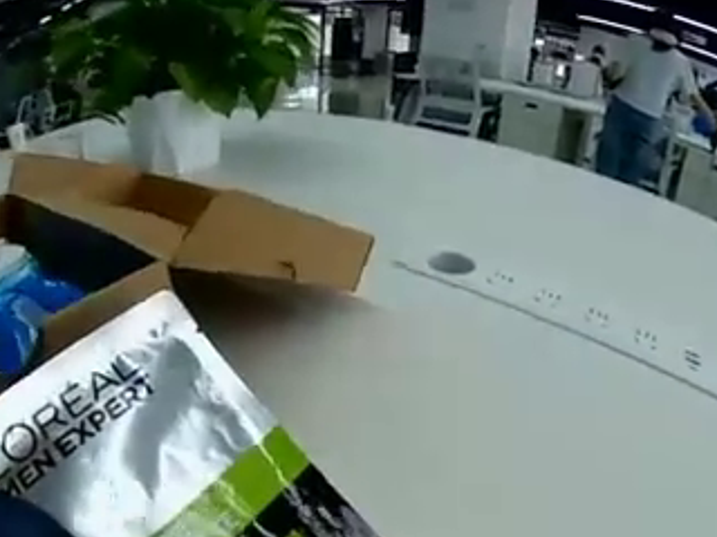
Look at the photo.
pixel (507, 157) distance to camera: 82 centimeters
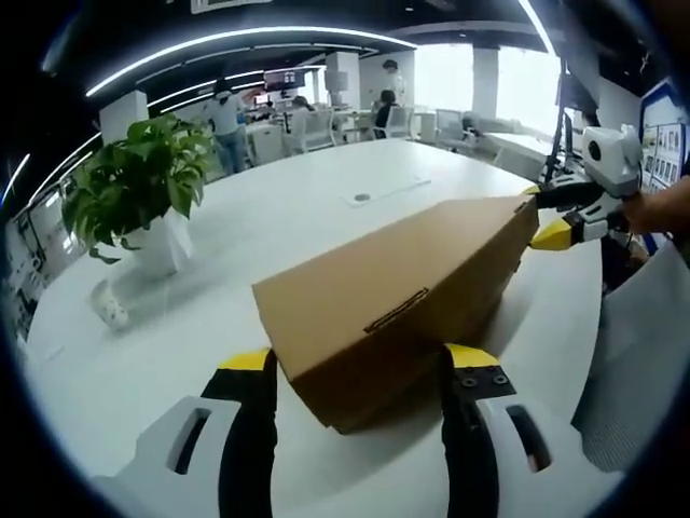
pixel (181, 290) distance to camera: 33 centimeters
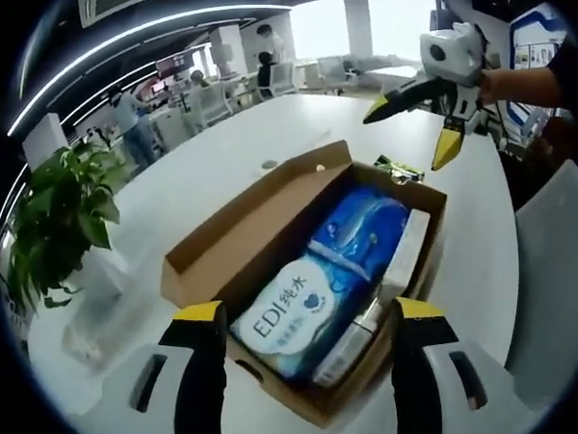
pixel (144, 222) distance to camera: 45 centimeters
